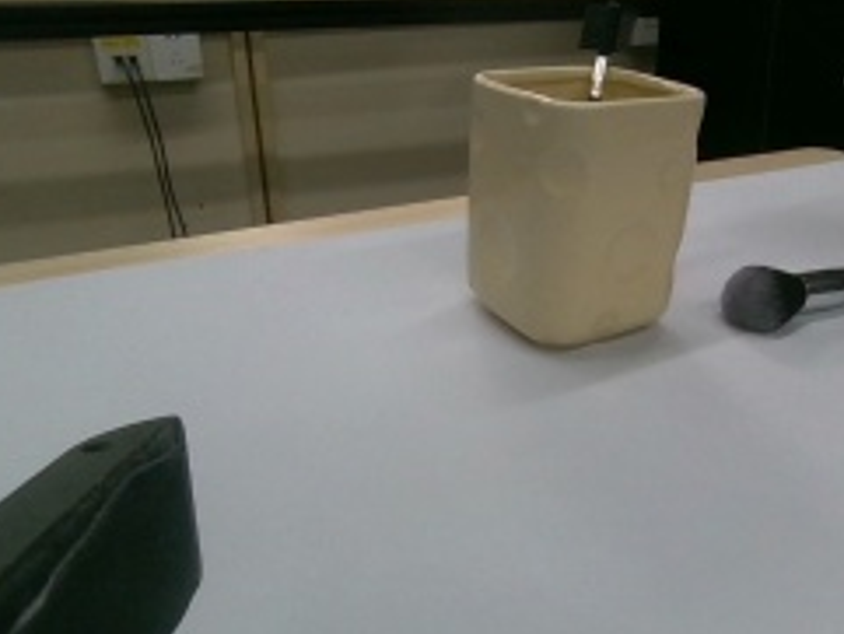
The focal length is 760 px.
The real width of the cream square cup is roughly 95 millimetres.
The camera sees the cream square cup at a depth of 296 millimetres.
